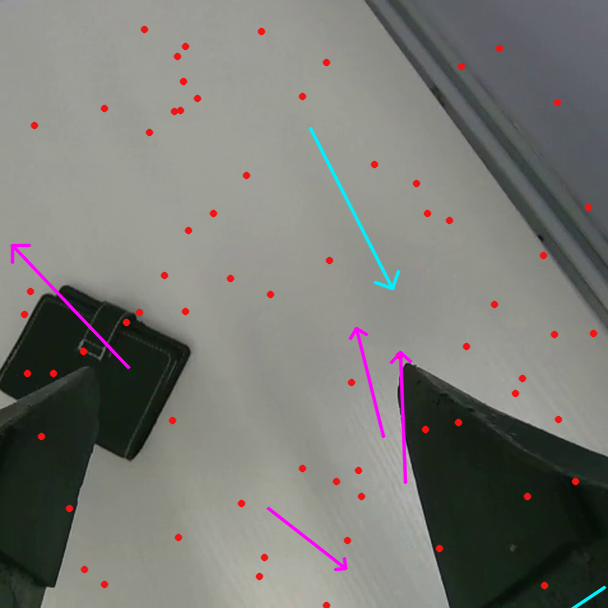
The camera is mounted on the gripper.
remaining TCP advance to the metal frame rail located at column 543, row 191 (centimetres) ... 19.7
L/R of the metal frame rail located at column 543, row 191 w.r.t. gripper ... right
